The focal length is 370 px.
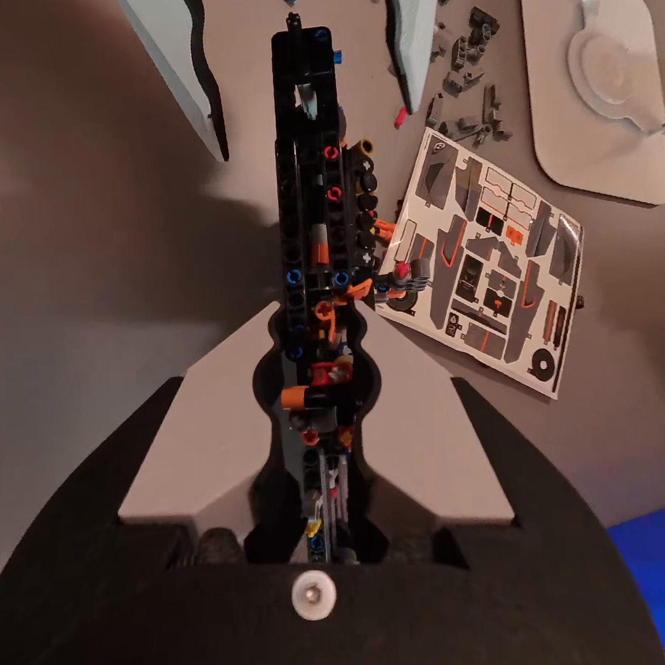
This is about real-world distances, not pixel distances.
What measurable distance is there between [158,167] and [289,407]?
169 millimetres

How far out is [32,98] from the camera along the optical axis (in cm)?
19.1

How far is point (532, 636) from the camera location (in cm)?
4.6

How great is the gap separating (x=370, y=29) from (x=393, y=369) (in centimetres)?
28.9

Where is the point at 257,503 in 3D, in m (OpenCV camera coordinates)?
(-0.015, 0.032, 0.069)

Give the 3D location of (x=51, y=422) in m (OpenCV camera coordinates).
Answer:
(-0.136, 0.044, 0.173)

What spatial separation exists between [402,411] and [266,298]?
151mm

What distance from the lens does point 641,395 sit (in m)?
0.316

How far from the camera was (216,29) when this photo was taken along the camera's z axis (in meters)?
0.233

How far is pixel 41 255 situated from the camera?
18.2 centimetres

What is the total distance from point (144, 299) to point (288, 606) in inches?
7.27

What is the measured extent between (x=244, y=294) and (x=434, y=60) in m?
0.239

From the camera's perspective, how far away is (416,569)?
5.2 cm

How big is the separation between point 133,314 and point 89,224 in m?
0.053

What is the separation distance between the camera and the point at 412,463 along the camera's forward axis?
0.238 ft

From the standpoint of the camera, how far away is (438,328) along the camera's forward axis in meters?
0.249

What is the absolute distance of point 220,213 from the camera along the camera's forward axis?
0.714ft

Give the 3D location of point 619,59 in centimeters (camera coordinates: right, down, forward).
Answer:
(25.8, -24.7, 35.3)
